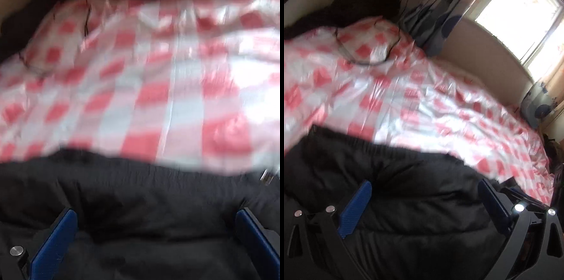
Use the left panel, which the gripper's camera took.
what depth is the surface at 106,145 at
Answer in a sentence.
The surface at 106,145 has a depth from the camera of 21.1 centimetres.

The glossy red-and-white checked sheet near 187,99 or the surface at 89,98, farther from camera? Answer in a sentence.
Between the surface at 89,98 and the glossy red-and-white checked sheet near 187,99, the one that lies farther from the camera is the surface at 89,98.

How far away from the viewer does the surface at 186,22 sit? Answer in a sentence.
The distance between the lens and the surface at 186,22 is 32.4 centimetres.

